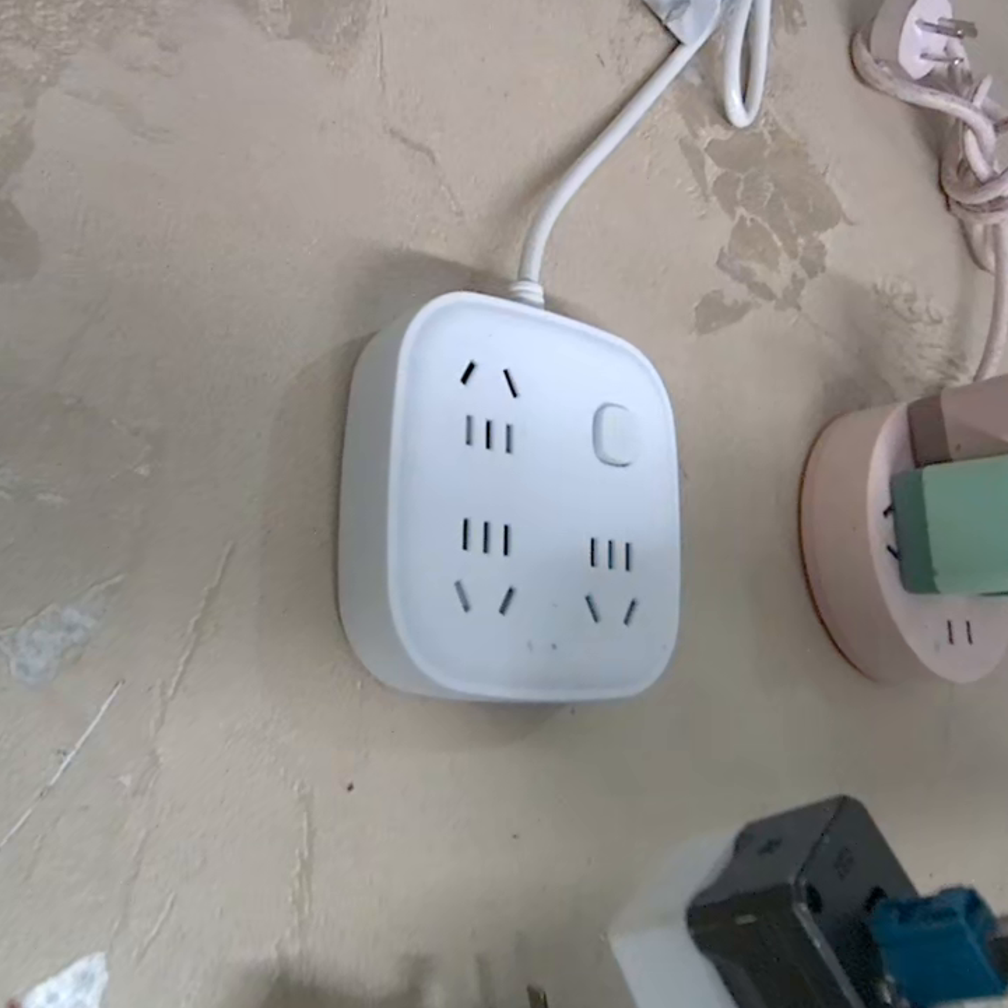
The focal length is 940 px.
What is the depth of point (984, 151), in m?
0.43
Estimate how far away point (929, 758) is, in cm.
37.2
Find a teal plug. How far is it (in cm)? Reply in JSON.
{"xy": [980, 537], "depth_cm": 31.0}
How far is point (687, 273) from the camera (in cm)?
34.2
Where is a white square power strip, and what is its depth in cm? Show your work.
Location: (505, 585)
Opposite edges: (505, 699), (517, 302)
Size in the image = √((517 − 505)² + (699 − 302)²) = 397 px
Actual size ≈ 9.7 cm
Depth = focal length × actual size / size in the image = 940 × 9.7 / 397 = 23.0 cm
